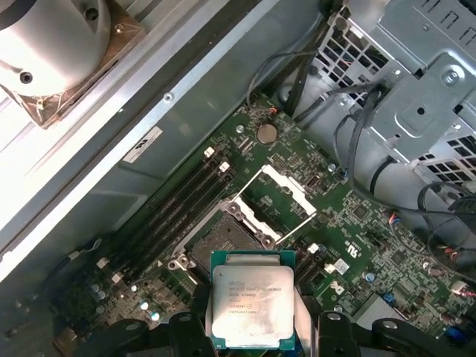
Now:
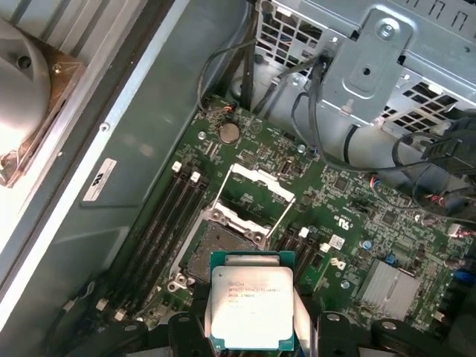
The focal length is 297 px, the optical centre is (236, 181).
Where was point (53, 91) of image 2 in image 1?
[110, 48]
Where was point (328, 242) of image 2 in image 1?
[333, 264]
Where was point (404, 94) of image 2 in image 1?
[448, 142]
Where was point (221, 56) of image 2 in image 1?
[279, 58]
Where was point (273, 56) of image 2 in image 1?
[328, 72]
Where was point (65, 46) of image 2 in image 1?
[131, 8]
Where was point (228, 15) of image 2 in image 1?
[299, 22]
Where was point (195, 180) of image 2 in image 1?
[223, 169]
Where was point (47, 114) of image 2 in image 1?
[97, 69]
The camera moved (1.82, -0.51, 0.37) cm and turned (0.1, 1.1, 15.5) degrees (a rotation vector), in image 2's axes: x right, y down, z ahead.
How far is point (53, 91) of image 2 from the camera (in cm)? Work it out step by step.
In image 1: (110, 48)
Lens distortion: small
Corrected for the turn = (110, 48) rotated by (-0.1, -1.1, -15.5) degrees = (72, 87)
Parallax in x = 72 - 53 = 19 px
Pixels from centre = 72 - 236 = -164 px
Depth = (focal length * move right - pixels from centre * move ahead) / parallax = (297 * 1.82 - (-164) * 0.37) / 19 = (540.54 - (-60.68)) / 19 = 601.22 / 19 = 31.6 cm
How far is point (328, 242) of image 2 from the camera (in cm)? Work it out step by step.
In image 1: (333, 264)
Lens distortion: small
Corrected for the turn = (333, 264) rotated by (-0.1, -1.1, -15.5) degrees = (345, 236)
Parallax in x = 345 - 328 = 17 px
Pixels from centre = 345 - 236 = 109 px
Depth = (focal length * move right - pixels from centre * move ahead) / parallax = (297 * 1.82 - 109 * 0.37) / 17 = (540.54 - 40.33) / 17 = 500.21 / 17 = 29.4 cm
